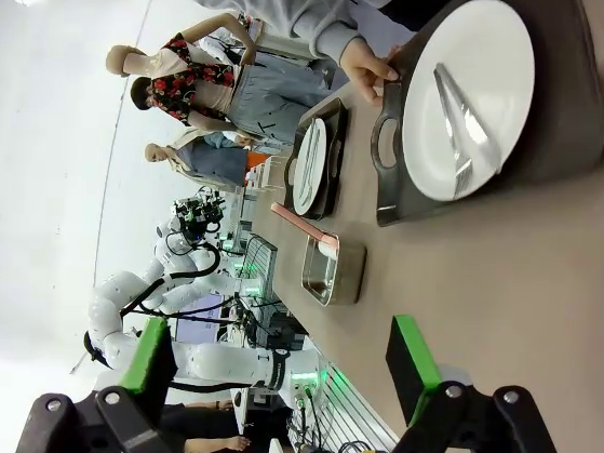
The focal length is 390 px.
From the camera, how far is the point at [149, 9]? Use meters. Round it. Approx. 4.0 metres.
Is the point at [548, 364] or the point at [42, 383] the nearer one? The point at [548, 364].
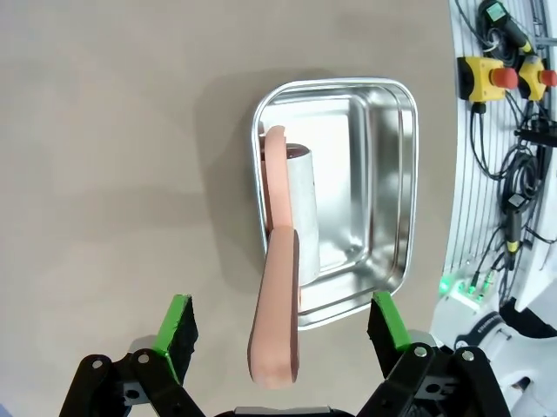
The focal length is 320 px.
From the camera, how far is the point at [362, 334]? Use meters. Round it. Approx. 0.4 metres.
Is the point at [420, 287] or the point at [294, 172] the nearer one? The point at [294, 172].
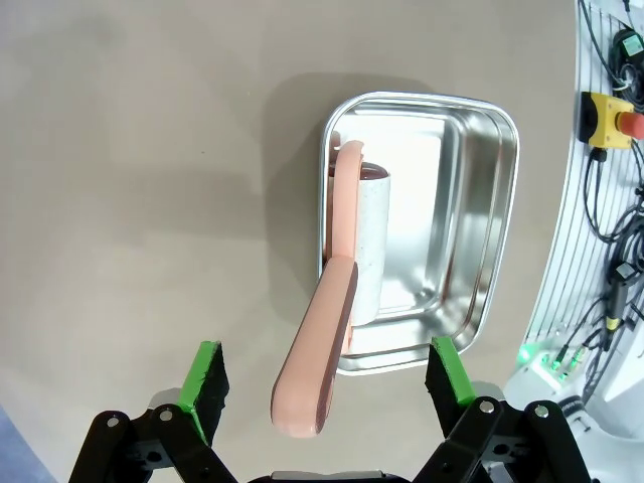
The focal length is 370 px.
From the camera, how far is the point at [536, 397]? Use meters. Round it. Approx. 0.5 metres.
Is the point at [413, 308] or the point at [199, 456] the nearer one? The point at [199, 456].
